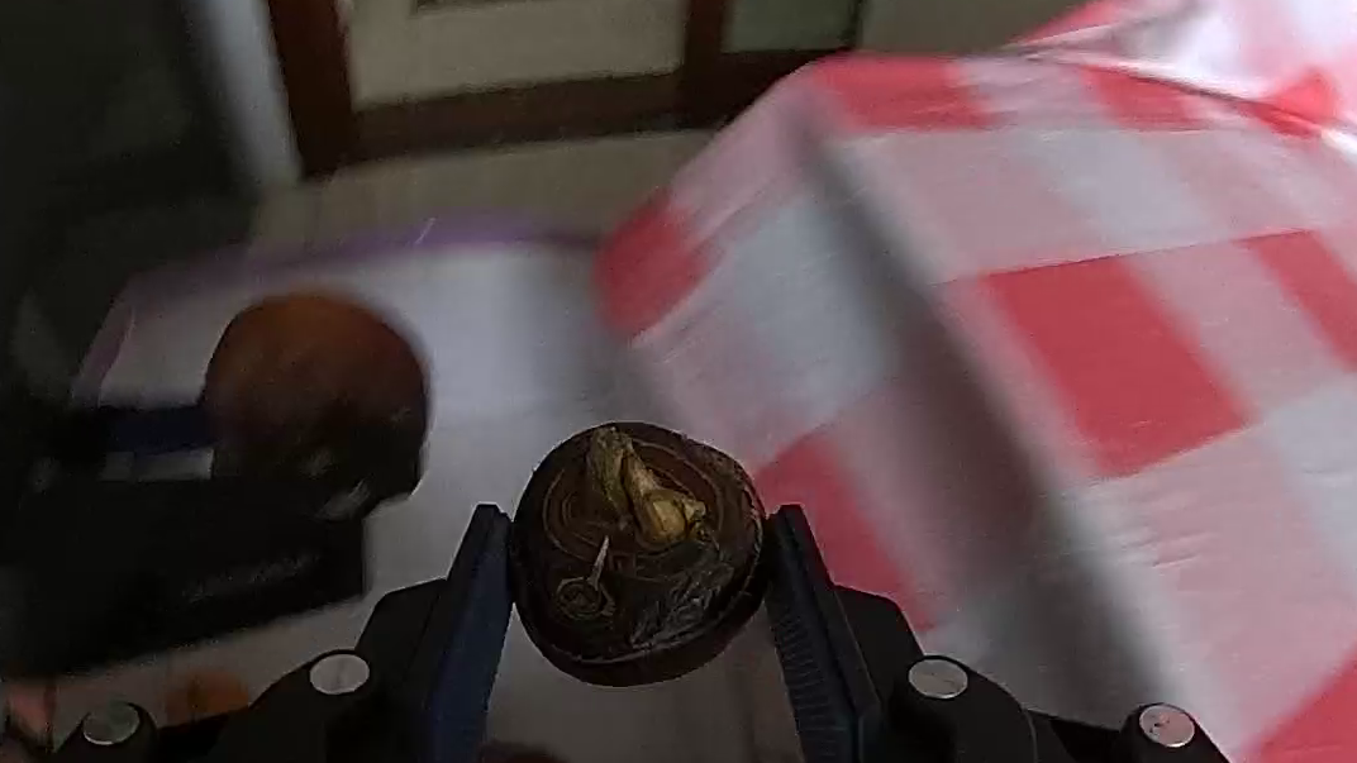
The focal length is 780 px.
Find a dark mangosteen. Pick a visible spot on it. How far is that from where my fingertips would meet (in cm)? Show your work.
Where the fingertips would meet: at (644, 553), depth: about 12.9 cm
Dark mangosteen: at (634, 568), depth: about 10.5 cm
Forward = object depth - fingertip depth = 10.5 - 12.9 = -2.4 cm
Right of the fingertips: about -0.2 cm
Down from the fingertips: about -0.5 cm
Straight-line distance = sqrt(forward^2 + right^2 + down^2) = sqrt((-2.4)^2 + (-0.2)^2 + (-0.5)^2) = 2.5 cm
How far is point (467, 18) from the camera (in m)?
1.896
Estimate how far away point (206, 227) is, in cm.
124.2
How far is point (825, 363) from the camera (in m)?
0.184
